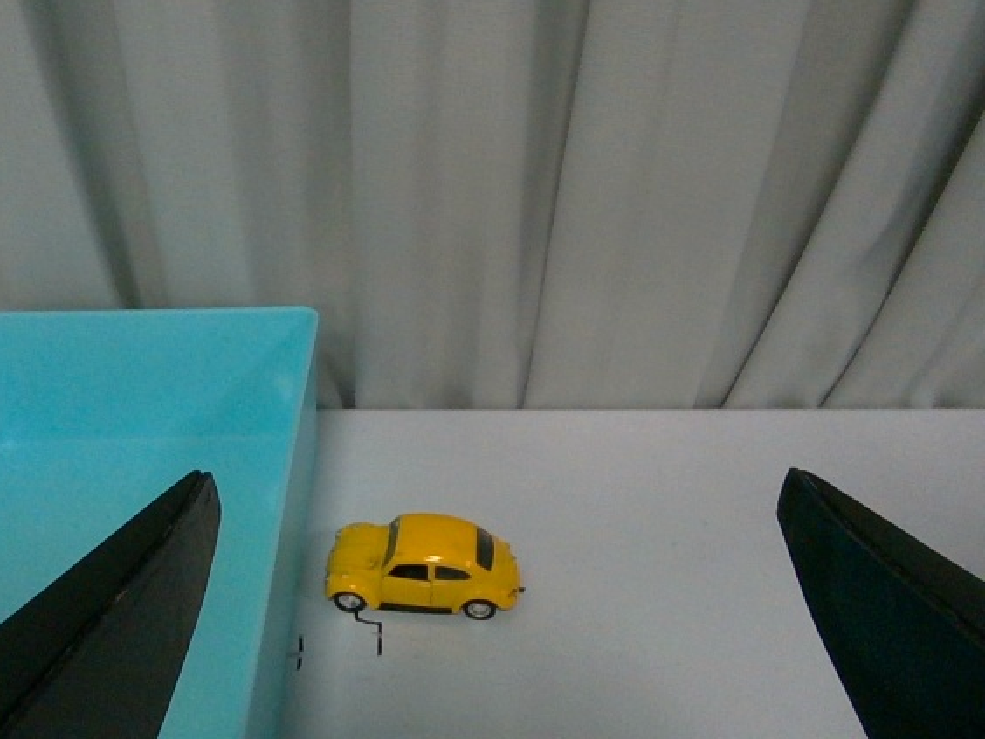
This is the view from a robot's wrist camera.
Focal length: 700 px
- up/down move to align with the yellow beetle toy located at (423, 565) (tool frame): down by 9 in
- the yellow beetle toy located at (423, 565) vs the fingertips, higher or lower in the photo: lower
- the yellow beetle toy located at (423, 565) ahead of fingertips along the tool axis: 7 in
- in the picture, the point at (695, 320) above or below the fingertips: above
